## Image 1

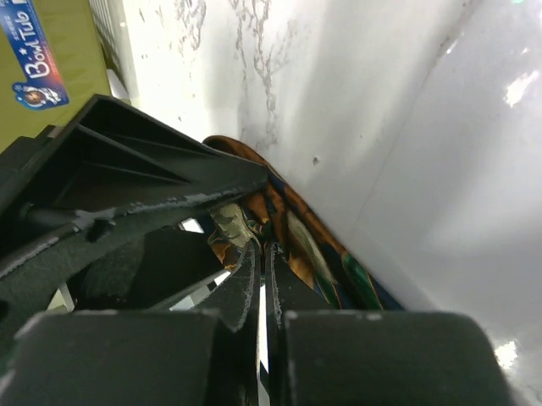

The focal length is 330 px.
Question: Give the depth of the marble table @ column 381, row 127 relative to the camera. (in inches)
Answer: 3.8

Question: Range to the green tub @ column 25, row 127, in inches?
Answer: 13.6

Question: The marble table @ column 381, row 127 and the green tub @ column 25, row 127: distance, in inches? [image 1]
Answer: 15.2

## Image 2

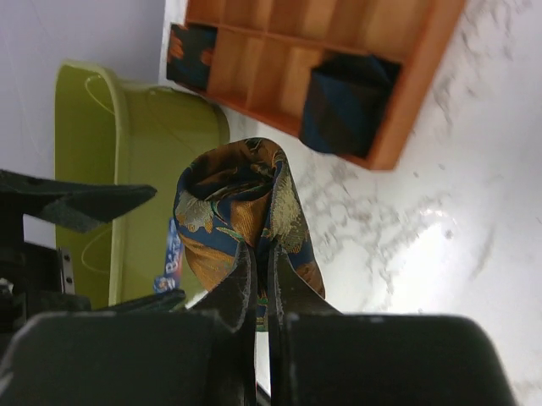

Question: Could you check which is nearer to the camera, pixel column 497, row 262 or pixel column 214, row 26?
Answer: pixel column 497, row 262

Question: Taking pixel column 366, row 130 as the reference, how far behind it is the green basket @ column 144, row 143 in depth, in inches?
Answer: 4.0

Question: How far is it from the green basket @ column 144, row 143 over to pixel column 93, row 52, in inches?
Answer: 12.9

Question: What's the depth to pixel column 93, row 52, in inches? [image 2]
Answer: 22.7

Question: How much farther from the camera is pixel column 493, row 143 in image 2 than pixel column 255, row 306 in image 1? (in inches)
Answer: 6.8

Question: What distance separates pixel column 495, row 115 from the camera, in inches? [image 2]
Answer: 10.0

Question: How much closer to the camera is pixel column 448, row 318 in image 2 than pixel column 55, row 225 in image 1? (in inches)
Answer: 2.5

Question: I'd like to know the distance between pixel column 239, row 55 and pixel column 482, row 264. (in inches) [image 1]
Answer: 4.9

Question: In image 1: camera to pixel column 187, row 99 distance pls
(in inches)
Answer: 9.0

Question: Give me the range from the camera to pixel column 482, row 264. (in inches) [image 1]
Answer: 3.3

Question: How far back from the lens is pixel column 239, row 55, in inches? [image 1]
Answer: 5.9

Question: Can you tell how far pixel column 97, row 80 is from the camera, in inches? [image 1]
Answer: 14.2

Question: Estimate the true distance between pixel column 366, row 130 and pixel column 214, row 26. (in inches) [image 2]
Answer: 10.3

